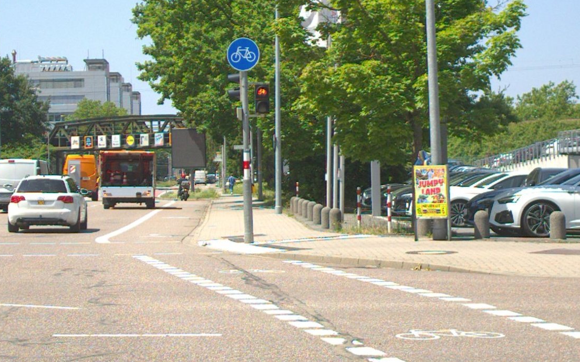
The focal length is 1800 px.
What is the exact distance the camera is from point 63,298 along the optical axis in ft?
62.5

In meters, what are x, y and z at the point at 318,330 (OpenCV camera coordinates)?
(0.24, 1.27, 15.43)

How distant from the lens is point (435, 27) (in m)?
33.1

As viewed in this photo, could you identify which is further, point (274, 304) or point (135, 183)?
point (135, 183)

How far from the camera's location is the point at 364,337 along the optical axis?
48.3 feet

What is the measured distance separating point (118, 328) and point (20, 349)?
74.9 inches

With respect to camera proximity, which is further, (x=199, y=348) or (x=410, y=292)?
(x=410, y=292)

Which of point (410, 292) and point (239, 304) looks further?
point (410, 292)

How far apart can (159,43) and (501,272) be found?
4255cm

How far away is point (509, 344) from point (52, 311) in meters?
5.13

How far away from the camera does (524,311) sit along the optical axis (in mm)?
17234

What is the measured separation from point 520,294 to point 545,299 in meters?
0.98

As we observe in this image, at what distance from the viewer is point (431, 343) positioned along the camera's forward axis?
1437cm

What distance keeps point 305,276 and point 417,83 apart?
34.6 ft

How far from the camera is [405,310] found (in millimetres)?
17336

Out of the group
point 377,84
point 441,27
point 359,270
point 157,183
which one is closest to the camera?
point 359,270

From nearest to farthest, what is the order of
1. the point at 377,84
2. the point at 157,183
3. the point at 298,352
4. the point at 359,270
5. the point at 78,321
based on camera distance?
1. the point at 298,352
2. the point at 78,321
3. the point at 359,270
4. the point at 377,84
5. the point at 157,183

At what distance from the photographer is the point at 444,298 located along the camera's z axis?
1877 cm

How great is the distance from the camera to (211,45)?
63890 mm

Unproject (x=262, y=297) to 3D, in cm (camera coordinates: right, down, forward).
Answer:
(-29, 122, 1893)

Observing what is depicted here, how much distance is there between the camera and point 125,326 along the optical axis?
15827 mm

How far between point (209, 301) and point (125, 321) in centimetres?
243

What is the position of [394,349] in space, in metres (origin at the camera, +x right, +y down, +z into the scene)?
(0.81, 1.29, 13.98)
